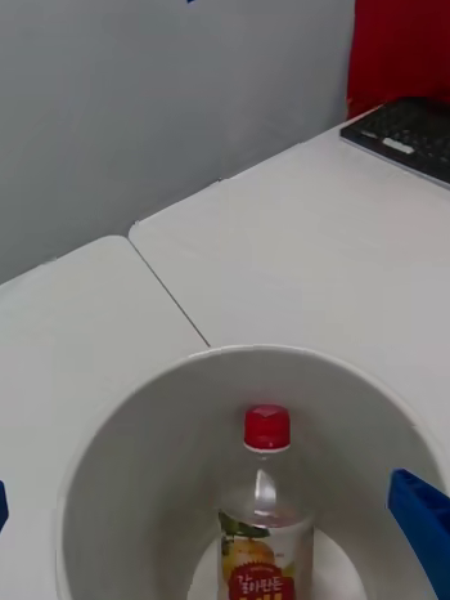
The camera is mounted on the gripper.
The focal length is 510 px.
How far does the camera sit from the spot at (62, 433)? Use a full sentence.
Answer:
Relative to the camera, the spot at (62, 433) sits at a depth of 573 millimeters.
Does this frame include the plastic bottle? Return a boolean.
Answer:
True
